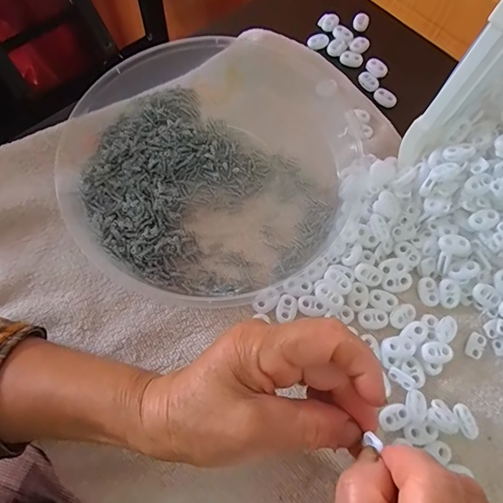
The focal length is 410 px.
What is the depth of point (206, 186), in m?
0.318
